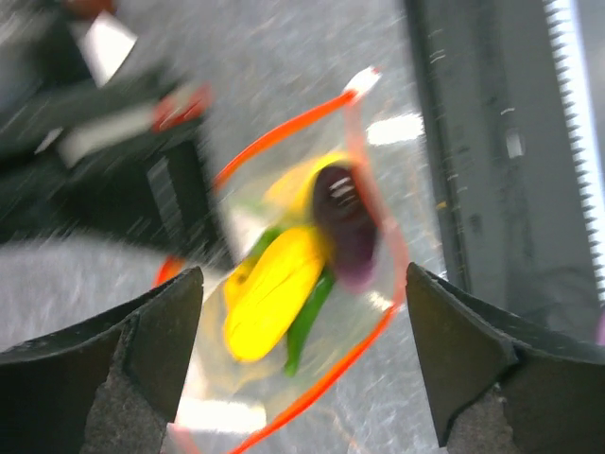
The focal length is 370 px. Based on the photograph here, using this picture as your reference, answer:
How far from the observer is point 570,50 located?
1.117 ft

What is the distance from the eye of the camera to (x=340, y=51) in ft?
1.262

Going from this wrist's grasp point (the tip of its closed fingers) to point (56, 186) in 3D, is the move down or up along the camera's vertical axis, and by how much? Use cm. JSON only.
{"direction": "up", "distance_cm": 3.3}

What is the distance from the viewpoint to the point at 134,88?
0.121 meters

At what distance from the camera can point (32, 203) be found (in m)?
0.120

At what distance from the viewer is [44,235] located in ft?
0.412

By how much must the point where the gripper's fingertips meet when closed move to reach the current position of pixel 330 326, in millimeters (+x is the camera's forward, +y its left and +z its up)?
(246, -26, -86)

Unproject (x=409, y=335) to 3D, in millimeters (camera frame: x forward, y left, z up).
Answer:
(379, -104, -109)

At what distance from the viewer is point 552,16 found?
0.343 metres

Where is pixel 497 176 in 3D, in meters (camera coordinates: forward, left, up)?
(0.356, -0.184, 0.050)

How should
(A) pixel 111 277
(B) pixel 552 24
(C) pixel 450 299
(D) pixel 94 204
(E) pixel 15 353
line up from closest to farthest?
(E) pixel 15 353 → (C) pixel 450 299 → (D) pixel 94 204 → (B) pixel 552 24 → (A) pixel 111 277

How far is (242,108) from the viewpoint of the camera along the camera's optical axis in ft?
1.340

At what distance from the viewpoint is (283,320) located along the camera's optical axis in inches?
12.61

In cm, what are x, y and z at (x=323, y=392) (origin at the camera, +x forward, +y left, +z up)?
(39.9, -1.7, -17.7)

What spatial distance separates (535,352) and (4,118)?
5.56 inches

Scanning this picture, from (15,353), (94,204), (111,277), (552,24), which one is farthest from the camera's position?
(111,277)

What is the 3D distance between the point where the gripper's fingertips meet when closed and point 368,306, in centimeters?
25.4

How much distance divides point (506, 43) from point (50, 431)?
0.427 metres

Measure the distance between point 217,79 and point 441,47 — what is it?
239mm

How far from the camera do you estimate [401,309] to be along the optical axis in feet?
1.246

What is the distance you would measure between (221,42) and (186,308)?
37.3 centimetres

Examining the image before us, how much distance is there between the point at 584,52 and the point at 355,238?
29.9cm

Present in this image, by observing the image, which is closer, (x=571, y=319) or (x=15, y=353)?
(x=15, y=353)

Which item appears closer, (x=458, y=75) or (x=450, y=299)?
(x=450, y=299)

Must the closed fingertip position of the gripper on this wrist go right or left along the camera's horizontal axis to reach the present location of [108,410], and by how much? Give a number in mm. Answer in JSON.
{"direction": "left", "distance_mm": 41}

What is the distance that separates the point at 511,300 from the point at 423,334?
28.2cm

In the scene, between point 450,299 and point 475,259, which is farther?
point 475,259
